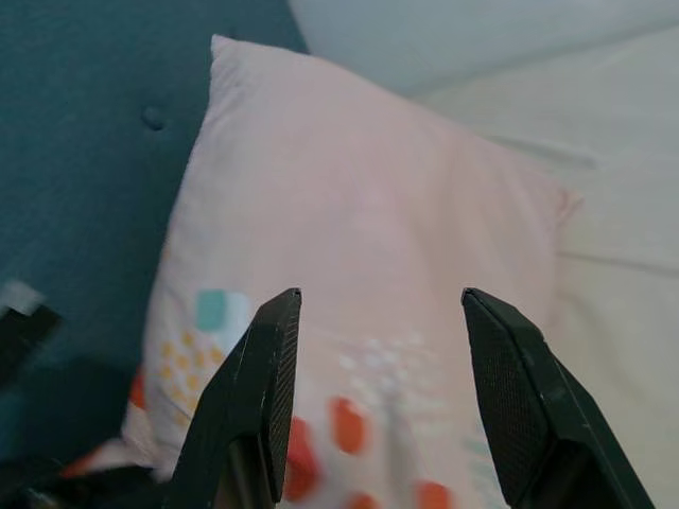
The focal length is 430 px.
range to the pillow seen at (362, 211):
0.290m
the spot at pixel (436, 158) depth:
0.347m
